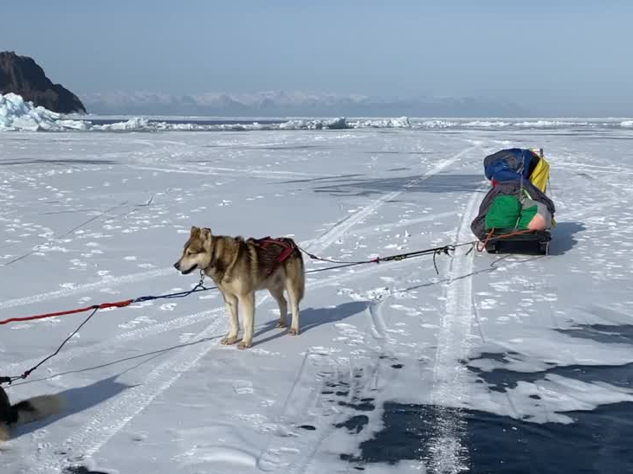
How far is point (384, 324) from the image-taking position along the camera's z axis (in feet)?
21.2

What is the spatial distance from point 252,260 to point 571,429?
2613 millimetres

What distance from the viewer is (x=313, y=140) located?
3517cm

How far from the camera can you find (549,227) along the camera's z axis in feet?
30.5

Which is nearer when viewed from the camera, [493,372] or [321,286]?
[493,372]

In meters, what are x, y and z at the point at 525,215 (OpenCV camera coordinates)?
(2.61, -0.27, 9.22)

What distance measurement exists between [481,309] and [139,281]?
3537 millimetres

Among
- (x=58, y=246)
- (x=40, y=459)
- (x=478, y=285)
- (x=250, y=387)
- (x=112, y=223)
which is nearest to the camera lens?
(x=40, y=459)

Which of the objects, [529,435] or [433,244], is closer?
[529,435]

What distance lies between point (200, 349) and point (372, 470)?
7.74ft

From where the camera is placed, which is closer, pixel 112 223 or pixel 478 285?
pixel 478 285

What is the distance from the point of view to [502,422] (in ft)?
14.3

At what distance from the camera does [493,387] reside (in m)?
4.91

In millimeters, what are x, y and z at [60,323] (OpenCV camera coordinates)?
(-2151, 723, 6391)

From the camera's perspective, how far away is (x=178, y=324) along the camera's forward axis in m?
6.46

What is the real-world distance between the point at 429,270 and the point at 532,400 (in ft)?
13.1

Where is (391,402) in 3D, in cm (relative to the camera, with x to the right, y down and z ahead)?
(47, 104, 468)

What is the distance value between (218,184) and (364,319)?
10321 mm

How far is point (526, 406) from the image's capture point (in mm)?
4589

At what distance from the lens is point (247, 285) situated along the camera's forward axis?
18.6 feet

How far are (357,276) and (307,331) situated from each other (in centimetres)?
216

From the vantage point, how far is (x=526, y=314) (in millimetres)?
6731

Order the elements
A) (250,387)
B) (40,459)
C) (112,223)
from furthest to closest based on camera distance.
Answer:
(112,223) > (250,387) > (40,459)
